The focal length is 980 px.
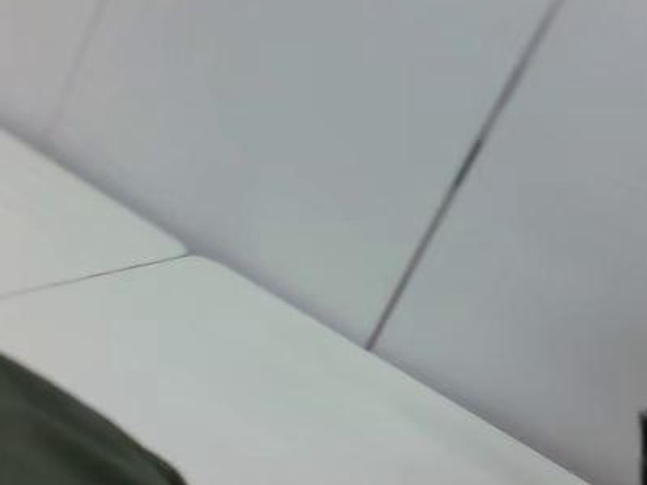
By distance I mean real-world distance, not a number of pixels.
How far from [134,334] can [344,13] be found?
1.122 ft

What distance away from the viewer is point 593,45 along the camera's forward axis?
2.535 ft

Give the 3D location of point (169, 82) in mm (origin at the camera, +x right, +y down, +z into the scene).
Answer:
(-142, -148, 895)

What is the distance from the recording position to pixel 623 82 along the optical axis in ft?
2.522

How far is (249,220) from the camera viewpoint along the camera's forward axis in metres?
0.883

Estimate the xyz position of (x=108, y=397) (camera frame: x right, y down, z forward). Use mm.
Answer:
(-126, 91, 566)

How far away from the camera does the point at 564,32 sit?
779mm

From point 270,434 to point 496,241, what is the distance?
289 millimetres

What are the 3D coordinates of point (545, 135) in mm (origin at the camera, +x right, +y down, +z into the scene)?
(174, -84, 792)

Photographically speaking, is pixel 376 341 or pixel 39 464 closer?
pixel 39 464

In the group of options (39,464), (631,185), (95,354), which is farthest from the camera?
(631,185)

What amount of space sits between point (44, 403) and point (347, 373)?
0.317 m

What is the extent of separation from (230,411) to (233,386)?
0.039 meters

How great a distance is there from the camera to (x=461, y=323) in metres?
0.830

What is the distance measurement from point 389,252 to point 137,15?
1.054 feet

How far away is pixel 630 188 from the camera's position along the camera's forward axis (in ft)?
2.547

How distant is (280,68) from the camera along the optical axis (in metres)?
0.858

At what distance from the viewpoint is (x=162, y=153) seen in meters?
0.905

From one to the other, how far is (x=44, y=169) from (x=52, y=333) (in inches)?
13.13

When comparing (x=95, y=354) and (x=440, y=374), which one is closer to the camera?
(x=95, y=354)

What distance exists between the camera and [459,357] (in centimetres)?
83.3

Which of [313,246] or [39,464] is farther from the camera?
[313,246]

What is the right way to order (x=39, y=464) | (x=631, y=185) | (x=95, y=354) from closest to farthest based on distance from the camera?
(x=39, y=464)
(x=95, y=354)
(x=631, y=185)
